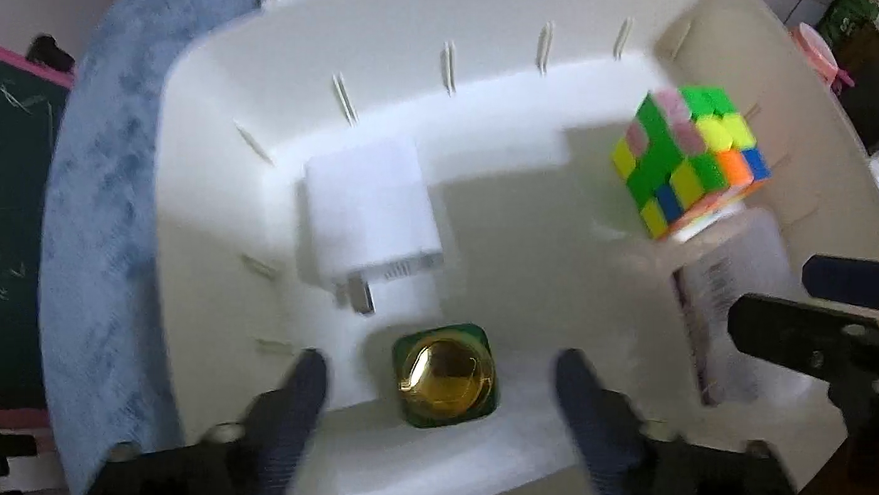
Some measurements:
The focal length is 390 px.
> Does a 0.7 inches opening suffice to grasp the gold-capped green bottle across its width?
no
